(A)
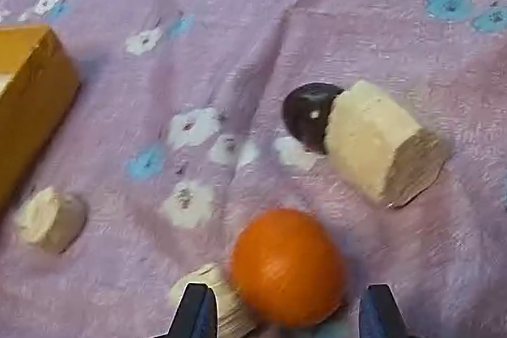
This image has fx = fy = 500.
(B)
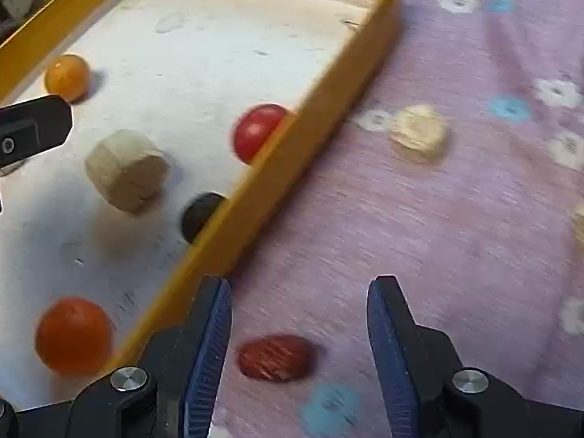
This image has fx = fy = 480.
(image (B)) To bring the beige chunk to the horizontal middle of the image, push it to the right.
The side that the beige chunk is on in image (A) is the right.
